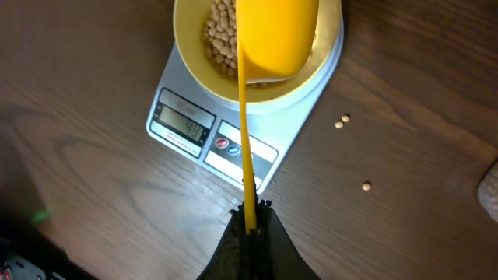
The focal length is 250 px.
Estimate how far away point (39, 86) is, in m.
0.329
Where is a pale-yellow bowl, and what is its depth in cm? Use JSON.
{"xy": [329, 19], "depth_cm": 16.9}
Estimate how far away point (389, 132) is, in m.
0.247
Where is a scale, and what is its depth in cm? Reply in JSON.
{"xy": [192, 123], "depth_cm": 27.0}
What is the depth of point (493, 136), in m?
0.228
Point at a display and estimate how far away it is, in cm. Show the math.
Position in the image: (170, 117)
Edge pixels: (161, 112), (200, 135)
Apparent span = √((200 − 161)² + (135 − 112)²) = 45 px
Physical span ≈ 5.1 cm
Depth = focal length × physical span / apparent span = 250 × 5.1 / 45 = 28.3 cm
